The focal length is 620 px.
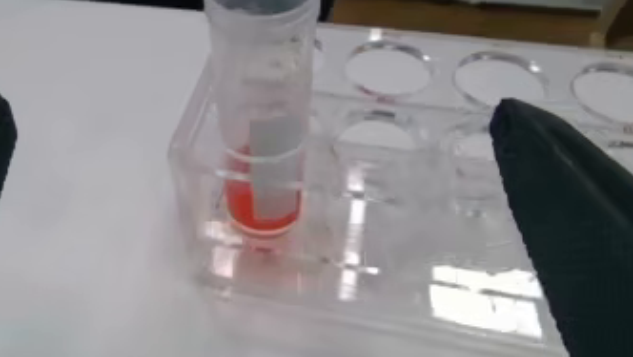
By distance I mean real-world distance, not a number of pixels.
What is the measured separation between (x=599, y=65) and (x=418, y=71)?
0.197ft

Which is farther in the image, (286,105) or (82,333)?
(82,333)

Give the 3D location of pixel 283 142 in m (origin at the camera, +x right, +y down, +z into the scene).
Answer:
(-0.010, -0.011, 0.186)

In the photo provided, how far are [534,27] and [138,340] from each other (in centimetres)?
149.0

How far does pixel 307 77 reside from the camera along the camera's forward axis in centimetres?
17.5

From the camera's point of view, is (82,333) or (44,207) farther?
(44,207)

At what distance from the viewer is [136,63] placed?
1.062 feet

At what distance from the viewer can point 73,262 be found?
24.2cm

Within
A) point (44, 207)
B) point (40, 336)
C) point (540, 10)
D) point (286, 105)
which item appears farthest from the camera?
point (540, 10)

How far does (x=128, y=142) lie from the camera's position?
0.937ft

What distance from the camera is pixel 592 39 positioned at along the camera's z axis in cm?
128.0

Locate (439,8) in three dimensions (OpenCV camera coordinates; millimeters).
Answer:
(297, -422, 1586)

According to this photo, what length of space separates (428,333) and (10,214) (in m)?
0.178

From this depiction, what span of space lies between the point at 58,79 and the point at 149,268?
0.135 meters

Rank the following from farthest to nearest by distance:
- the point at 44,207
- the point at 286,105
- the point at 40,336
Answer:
1. the point at 44,207
2. the point at 40,336
3. the point at 286,105

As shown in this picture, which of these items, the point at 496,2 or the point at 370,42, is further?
the point at 496,2

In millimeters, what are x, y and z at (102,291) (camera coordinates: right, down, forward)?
(-84, 44, 234)

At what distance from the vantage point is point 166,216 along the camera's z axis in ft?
0.847

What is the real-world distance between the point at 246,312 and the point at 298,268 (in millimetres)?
27

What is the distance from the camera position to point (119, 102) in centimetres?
30.3

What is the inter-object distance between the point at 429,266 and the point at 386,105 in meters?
0.069

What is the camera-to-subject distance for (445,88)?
0.724 feet

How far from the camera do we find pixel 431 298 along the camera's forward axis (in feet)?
0.789
